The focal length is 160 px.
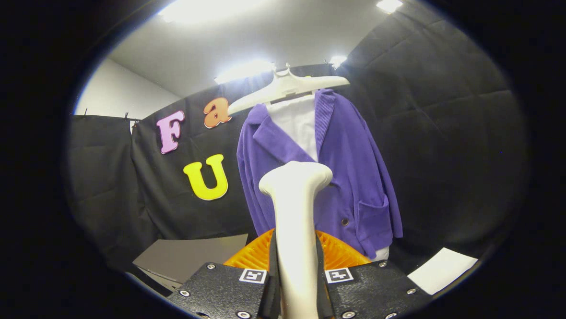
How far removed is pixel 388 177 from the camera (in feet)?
1.206

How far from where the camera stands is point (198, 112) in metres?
1.003

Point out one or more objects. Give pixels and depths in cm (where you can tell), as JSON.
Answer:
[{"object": "white shirt", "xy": [296, 120], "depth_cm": 40.6}, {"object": "steamer", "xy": [296, 210], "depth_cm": 12.6}, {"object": "white hanger", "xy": [286, 87]}, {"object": "grey board", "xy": [190, 258], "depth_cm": 34.9}, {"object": "white sheet", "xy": [442, 269]}, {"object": "jacket", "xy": [349, 176], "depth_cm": 36.6}]

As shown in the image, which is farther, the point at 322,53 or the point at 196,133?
the point at 322,53

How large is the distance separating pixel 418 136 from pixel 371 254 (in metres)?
0.638

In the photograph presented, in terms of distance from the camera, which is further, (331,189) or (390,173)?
(390,173)

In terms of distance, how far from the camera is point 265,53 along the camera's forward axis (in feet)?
7.620

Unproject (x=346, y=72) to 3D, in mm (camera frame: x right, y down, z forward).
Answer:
(468, -773, 966)

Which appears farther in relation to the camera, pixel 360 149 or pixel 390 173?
pixel 390 173

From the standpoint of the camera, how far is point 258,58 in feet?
8.038

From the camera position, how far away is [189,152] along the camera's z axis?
0.969 m

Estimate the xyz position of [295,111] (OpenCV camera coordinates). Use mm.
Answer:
(33, -148, 405)

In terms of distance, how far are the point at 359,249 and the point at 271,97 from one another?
22.05 inches

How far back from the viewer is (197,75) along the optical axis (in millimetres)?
2208

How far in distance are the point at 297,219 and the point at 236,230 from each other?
0.993 m

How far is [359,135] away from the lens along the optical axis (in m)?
0.370

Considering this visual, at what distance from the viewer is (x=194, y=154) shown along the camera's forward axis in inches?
38.34

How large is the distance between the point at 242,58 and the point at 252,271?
10.606ft
